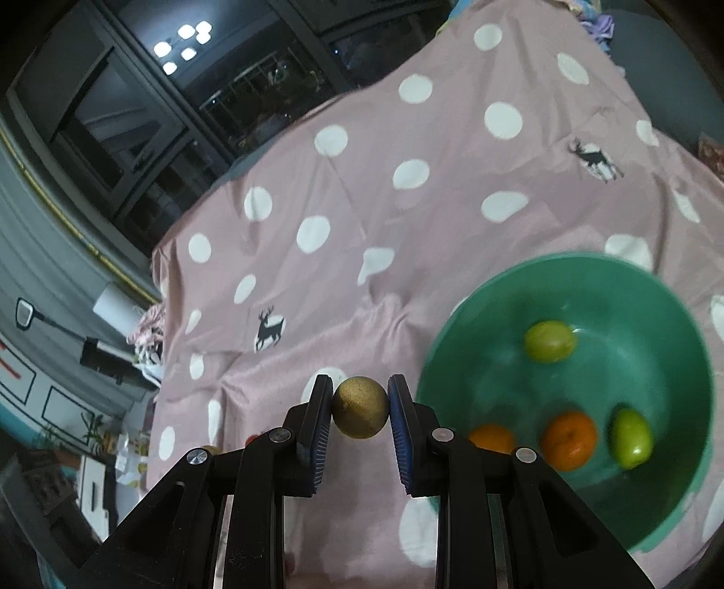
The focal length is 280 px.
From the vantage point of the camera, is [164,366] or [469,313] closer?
[469,313]

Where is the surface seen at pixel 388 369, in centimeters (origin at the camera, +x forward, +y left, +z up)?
(26.8, -2.7, -5.7)

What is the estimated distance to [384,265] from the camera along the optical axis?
34.3 cm

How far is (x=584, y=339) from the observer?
0.18m

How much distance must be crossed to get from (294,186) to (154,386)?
1.42 meters

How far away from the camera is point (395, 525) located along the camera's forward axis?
0.582 feet

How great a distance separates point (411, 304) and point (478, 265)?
92 millimetres

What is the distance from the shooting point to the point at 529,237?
271mm

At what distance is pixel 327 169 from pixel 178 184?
0.99m

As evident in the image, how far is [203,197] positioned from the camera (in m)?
0.54

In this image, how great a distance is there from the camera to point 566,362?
0.18 m

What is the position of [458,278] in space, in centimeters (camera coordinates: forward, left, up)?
(28.2, -10.3, 3.5)

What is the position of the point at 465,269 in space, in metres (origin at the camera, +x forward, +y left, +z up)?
(0.288, -0.115, 0.045)

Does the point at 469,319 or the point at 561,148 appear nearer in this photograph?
the point at 469,319

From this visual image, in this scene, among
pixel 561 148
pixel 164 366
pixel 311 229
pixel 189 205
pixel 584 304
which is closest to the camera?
pixel 584 304

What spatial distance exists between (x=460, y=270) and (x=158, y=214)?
4.699 ft

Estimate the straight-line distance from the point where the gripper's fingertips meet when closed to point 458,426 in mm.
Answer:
106

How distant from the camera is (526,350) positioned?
7.76 inches

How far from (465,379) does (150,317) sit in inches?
34.37

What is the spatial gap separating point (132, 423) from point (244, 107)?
2184mm

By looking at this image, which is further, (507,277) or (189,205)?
(189,205)

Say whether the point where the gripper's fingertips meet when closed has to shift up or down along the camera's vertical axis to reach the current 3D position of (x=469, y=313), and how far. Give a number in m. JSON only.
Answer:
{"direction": "up", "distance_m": 0.035}

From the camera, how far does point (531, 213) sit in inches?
11.25

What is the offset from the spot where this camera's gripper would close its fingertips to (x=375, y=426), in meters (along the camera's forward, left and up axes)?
(-0.019, -0.005, -0.012)

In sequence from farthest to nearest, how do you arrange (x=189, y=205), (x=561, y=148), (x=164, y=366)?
1. (x=189, y=205)
2. (x=164, y=366)
3. (x=561, y=148)

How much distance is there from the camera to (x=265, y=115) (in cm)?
95.1

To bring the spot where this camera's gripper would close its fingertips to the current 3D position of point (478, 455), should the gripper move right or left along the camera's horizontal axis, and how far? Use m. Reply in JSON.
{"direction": "right", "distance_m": 0.033}
